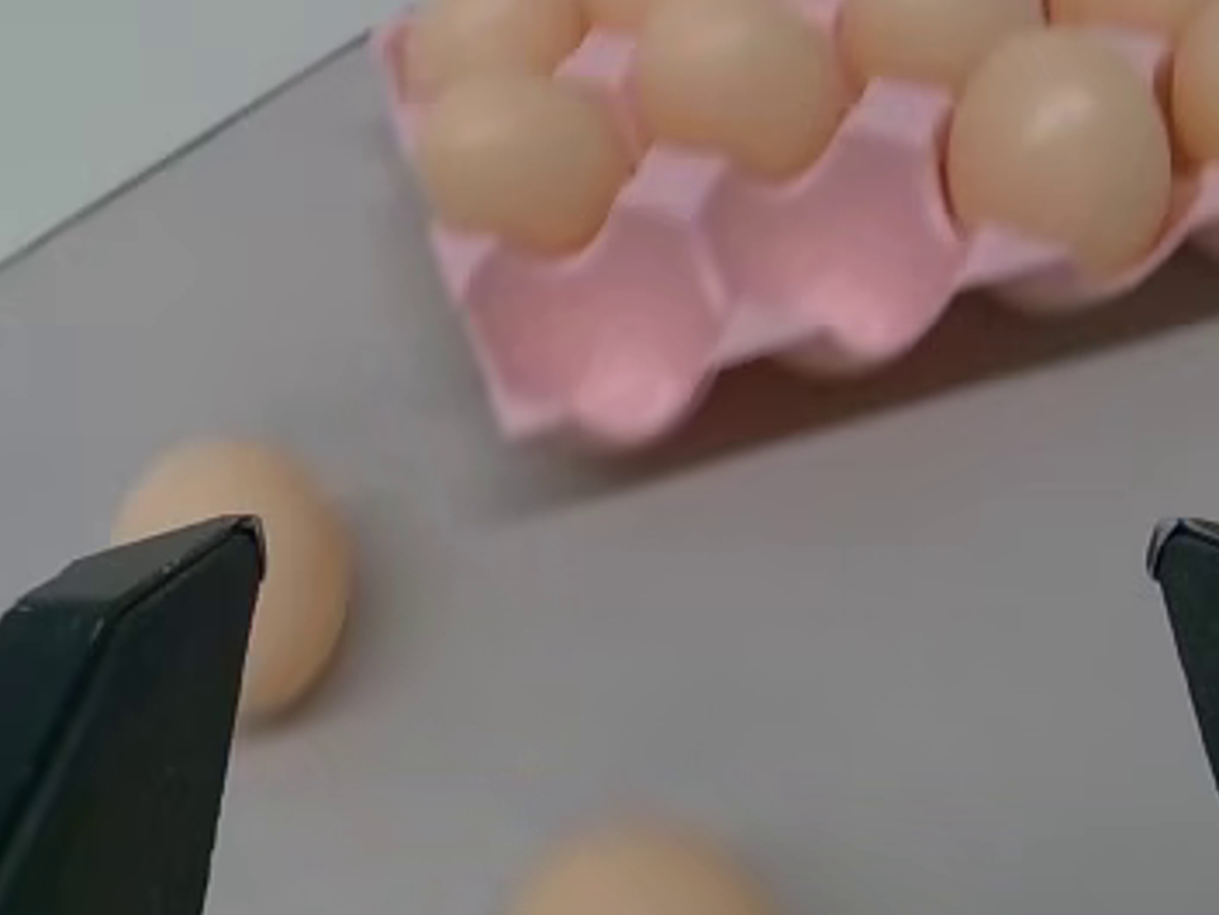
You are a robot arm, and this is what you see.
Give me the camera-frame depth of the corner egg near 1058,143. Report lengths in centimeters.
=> 23.2 centimeters
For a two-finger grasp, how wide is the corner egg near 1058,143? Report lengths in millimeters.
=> 40 millimeters
